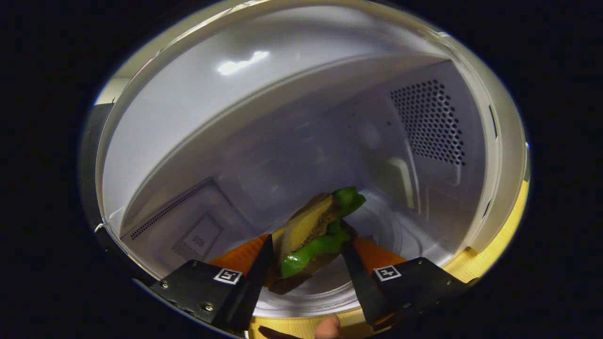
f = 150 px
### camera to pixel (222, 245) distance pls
Roughly 192mm from the viewpoint.

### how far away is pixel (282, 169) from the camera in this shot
I'd estimate 229mm.

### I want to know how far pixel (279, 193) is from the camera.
Around 247mm.

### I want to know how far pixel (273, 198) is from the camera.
251mm from the camera.

